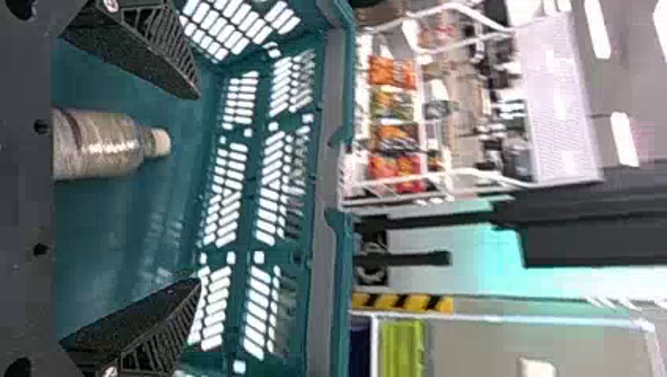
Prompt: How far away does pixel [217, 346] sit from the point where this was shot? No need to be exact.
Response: Approximately 15 inches.

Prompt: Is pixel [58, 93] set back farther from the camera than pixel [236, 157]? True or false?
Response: False.

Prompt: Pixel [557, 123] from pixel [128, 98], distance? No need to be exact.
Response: Approximately 53 inches.

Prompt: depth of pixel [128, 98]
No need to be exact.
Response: Approximately 16 inches.

